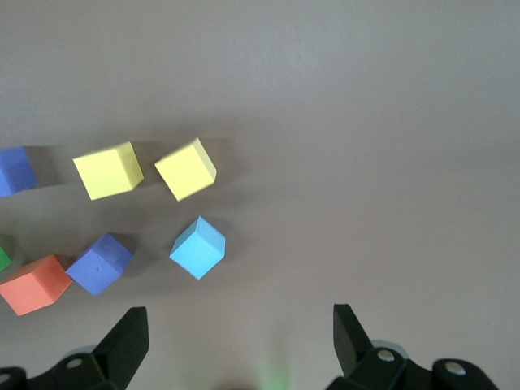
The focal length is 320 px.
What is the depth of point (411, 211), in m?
0.55
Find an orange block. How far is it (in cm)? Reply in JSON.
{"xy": [35, 286], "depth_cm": 48.0}
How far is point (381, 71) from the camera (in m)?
0.47
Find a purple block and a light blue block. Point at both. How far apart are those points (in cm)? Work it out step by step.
Purple block: pixel (17, 174), depth ≈ 44.7 cm
Light blue block: pixel (199, 248), depth ≈ 47.8 cm
Gap in the image plane ≈ 27.9 cm
Depth gap = 47.8 − 44.7 = 3.1 cm
Total distance = √(gap in the image plane² + depth gap²) = √(27.9² + 3.1²) = 28.1 cm
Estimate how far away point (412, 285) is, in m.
0.60
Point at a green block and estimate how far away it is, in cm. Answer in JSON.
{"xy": [6, 262], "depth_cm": 51.5}
